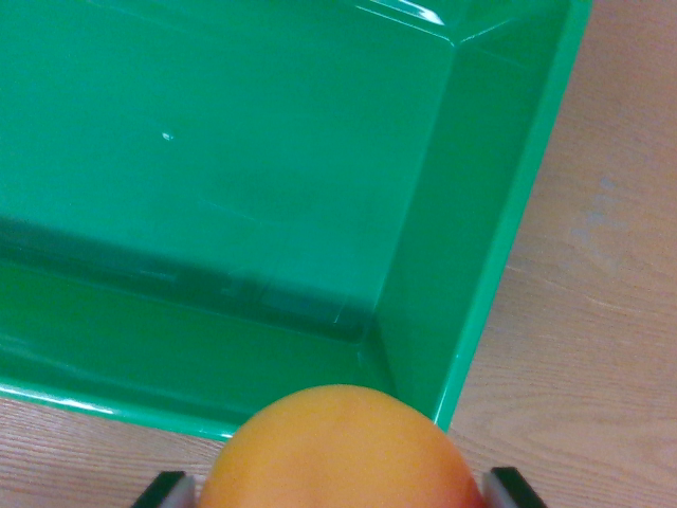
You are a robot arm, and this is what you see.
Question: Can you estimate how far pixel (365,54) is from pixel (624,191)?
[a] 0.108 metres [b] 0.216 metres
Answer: b

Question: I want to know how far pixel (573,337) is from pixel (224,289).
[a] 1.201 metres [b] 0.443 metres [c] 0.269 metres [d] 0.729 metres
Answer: c

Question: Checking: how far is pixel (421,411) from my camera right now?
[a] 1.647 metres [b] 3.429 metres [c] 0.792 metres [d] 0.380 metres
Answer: d

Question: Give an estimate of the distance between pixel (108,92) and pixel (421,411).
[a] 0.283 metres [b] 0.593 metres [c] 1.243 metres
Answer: a

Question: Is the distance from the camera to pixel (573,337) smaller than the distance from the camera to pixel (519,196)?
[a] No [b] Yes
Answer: a

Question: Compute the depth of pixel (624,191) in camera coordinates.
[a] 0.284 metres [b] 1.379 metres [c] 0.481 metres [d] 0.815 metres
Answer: c

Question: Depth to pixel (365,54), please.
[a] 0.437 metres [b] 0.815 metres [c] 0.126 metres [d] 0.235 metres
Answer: a

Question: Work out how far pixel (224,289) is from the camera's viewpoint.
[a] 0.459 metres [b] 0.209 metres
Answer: a

